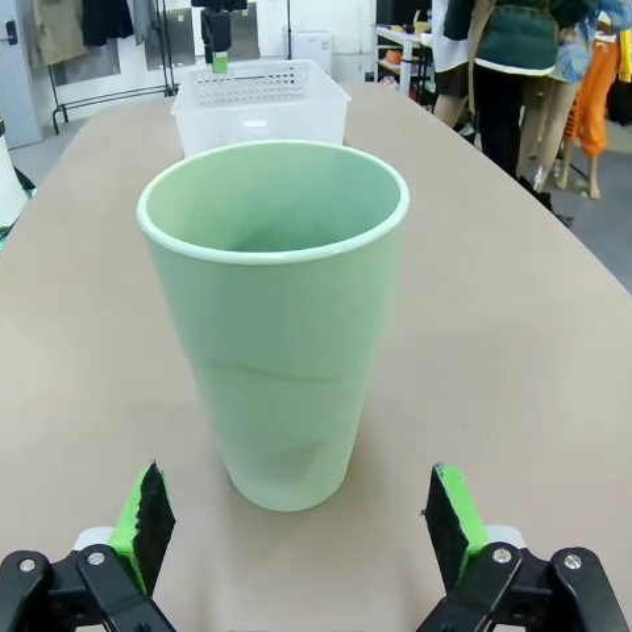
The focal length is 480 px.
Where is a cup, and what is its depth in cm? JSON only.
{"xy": [273, 329], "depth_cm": 13.5}
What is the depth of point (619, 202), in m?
2.333
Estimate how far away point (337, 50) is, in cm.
346.3
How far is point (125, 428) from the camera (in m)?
0.272
